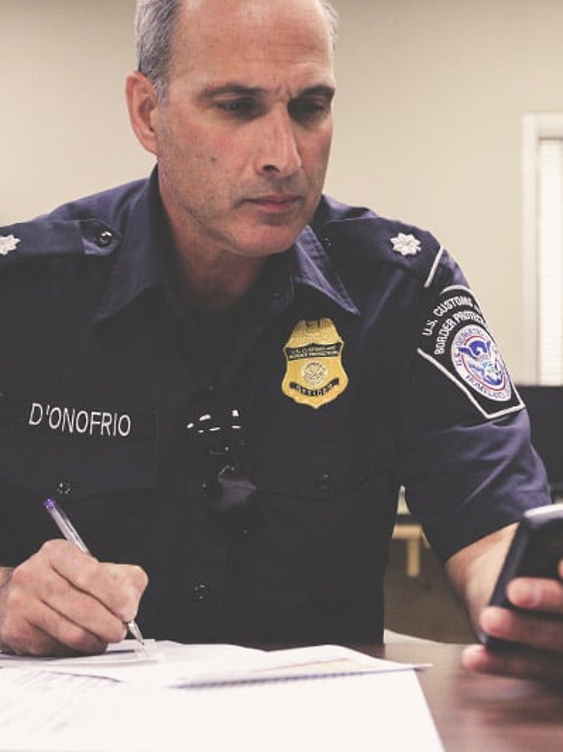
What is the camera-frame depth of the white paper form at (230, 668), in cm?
76.3
